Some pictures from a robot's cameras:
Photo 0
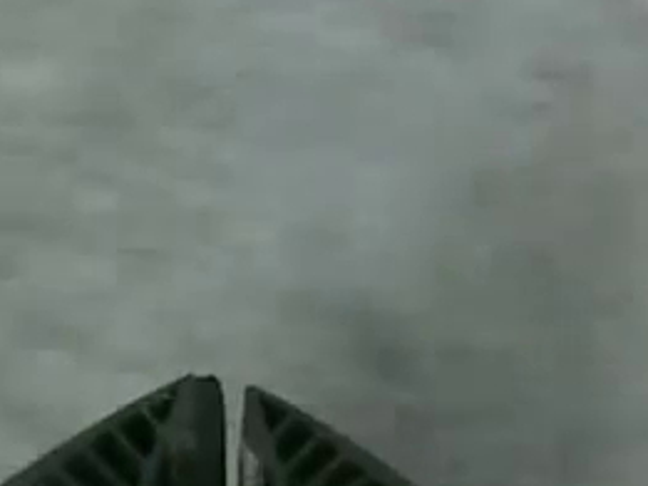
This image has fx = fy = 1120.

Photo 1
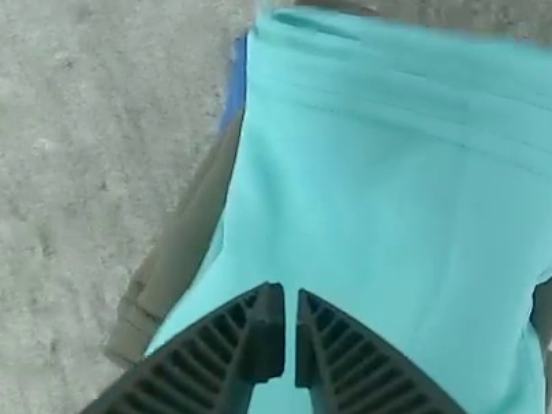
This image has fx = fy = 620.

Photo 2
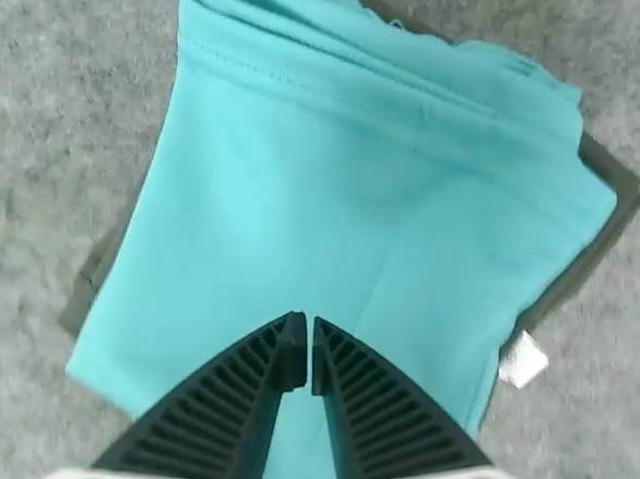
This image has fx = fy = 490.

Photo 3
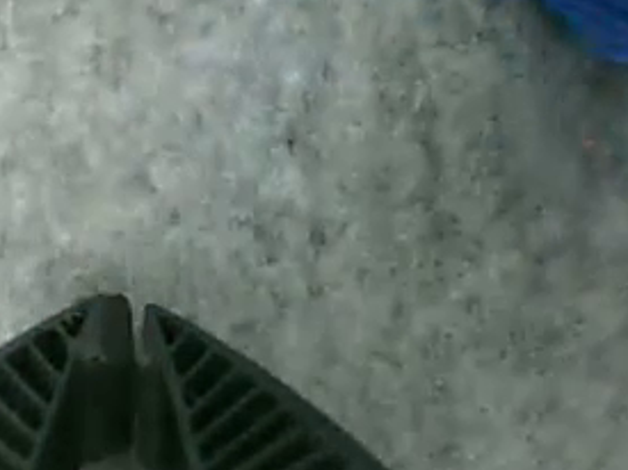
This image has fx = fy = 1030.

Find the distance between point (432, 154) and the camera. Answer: about 145 millimetres
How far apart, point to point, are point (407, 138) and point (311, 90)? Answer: about 15 millimetres
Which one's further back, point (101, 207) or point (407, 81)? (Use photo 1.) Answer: point (101, 207)
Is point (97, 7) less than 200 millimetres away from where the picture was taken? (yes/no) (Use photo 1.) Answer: no
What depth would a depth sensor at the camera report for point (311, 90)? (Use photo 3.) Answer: about 142 millimetres
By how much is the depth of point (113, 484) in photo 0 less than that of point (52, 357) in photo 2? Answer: 137 millimetres
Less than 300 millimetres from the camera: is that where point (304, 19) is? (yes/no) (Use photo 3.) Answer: yes
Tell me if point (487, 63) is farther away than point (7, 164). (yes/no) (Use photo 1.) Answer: no
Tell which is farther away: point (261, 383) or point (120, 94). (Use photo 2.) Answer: point (120, 94)
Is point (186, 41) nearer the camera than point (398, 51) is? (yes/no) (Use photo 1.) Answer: no
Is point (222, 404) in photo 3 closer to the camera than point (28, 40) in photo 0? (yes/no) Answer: yes
